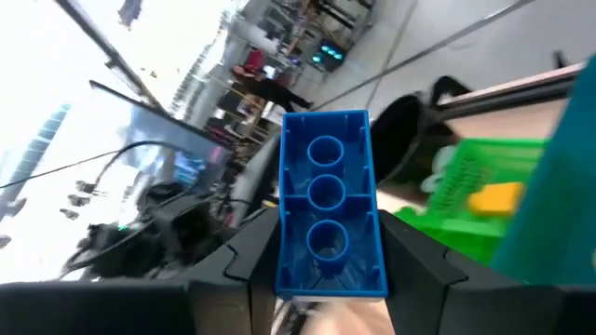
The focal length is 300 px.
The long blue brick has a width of 3.1 cm.
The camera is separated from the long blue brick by 9.7 cm.
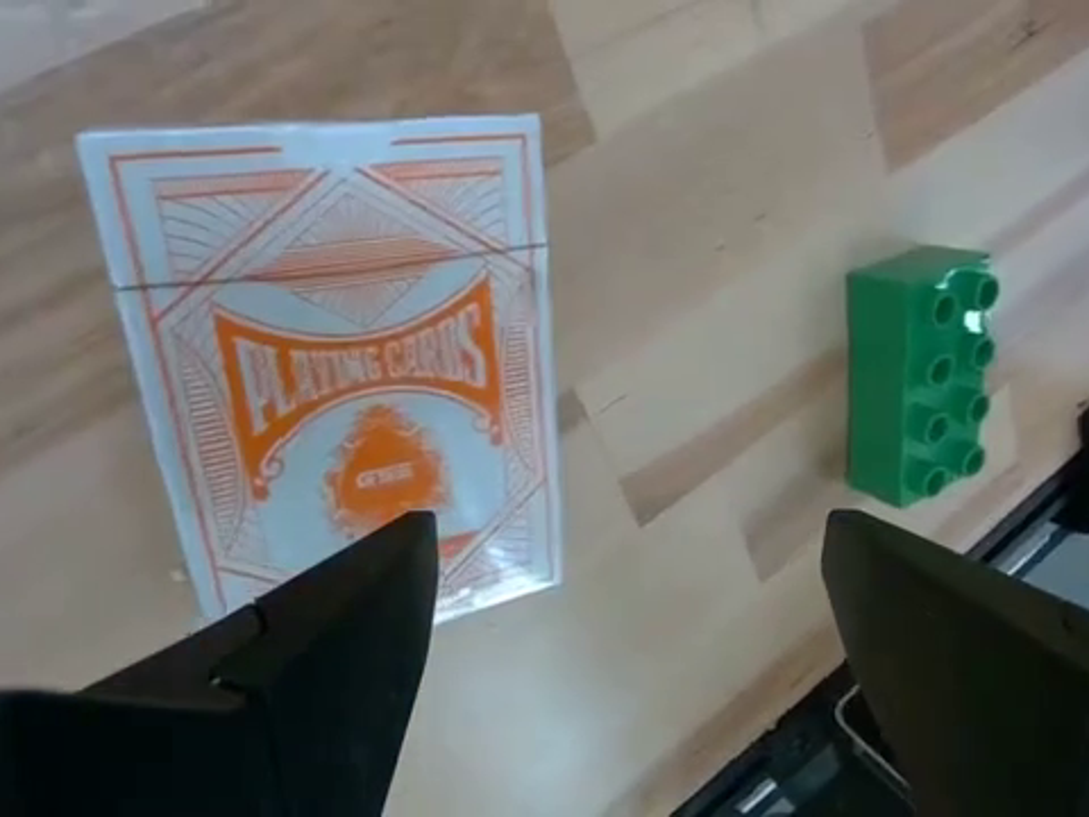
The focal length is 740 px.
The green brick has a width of 3.6 cm.
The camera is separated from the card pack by 11.8 cm.
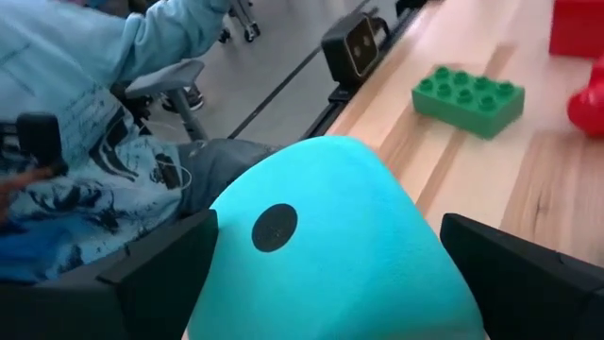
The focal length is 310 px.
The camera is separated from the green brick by 19.7 cm.
